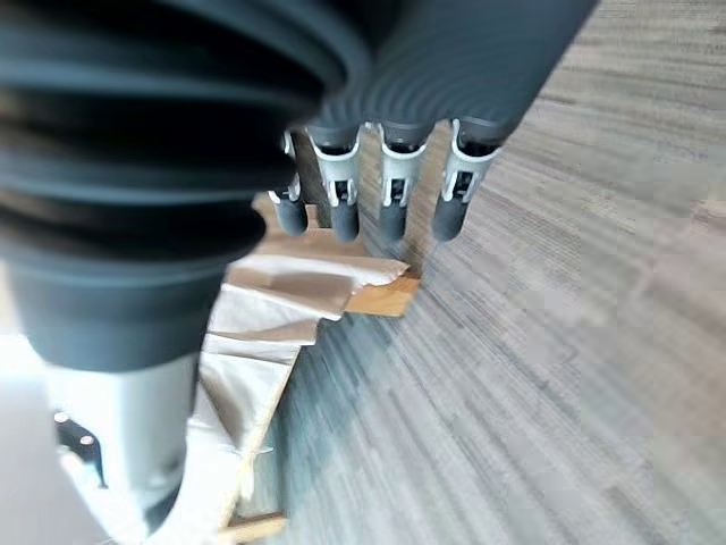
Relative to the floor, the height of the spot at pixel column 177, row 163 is 63 centimetres.
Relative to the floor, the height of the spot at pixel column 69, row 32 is 64 centimetres.
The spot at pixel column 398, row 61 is 59 centimetres above the floor.
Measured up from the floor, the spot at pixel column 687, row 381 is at 0 centimetres.
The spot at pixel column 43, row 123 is 65 centimetres above the floor.
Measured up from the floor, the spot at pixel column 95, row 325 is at 64 centimetres.
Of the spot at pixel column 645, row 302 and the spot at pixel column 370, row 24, the spot at pixel column 370, row 24 is higher.
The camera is 64 centimetres above the floor.
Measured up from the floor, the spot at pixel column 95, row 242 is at 64 centimetres.
